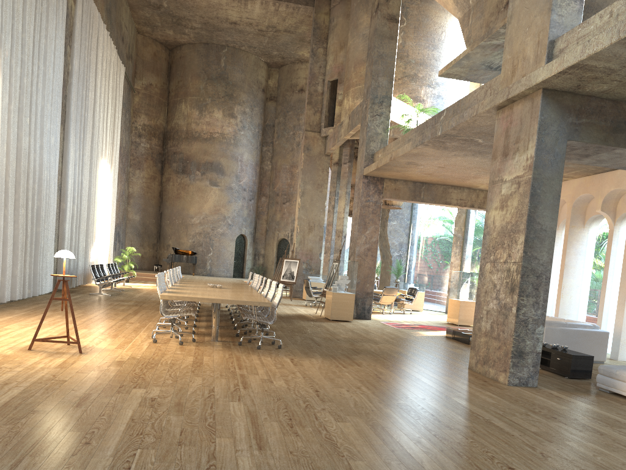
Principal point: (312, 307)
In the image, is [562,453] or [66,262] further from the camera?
[66,262]

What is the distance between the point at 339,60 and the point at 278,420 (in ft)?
61.0

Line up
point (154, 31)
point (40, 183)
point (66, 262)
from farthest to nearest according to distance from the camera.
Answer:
point (154, 31), point (66, 262), point (40, 183)

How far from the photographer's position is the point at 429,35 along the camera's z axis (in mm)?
17051

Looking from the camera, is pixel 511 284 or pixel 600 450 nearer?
pixel 600 450

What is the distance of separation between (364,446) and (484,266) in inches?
183

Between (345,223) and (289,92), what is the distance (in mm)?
10942

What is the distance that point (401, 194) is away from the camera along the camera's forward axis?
14.6 meters

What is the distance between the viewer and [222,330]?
10.0 meters

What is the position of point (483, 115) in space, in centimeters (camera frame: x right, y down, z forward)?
(261, -293, 821)

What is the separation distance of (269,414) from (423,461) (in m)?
1.51

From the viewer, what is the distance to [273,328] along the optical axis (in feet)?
36.0

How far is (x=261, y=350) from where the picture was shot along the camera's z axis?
8187 millimetres

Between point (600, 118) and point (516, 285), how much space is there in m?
2.42

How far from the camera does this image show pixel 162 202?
91.2 ft

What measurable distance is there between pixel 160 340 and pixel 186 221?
1944 cm

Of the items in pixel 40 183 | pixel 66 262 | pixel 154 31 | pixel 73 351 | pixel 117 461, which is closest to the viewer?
pixel 117 461

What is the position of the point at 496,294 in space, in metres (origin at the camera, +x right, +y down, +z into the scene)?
(2.59, -0.19, 7.56)

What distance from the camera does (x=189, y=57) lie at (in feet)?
86.2

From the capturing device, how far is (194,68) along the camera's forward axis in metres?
26.2

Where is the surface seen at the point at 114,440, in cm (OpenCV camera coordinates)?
(-142, 95, 384)

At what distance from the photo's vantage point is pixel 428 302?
35.2 m

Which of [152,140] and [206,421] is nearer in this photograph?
[206,421]
